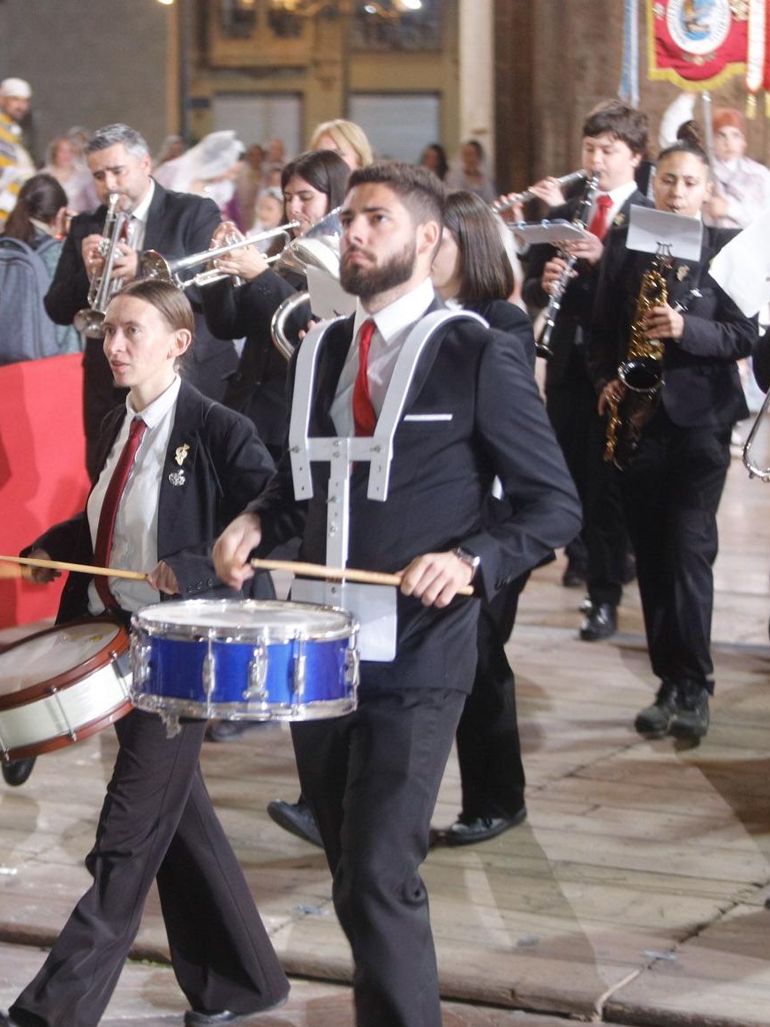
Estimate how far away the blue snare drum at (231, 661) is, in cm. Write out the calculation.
Endpoints: (131, 662), (359, 658)
Real span ~ 37.8 cm
Apparent span = sqrt((359 - 131)**2 + (662 - 658)**2) = 228 px
Focal length ~ 2060 px
Distance = focal length * real span / apparent span = 2060 * 37.8 / 228 = 341.5 cm
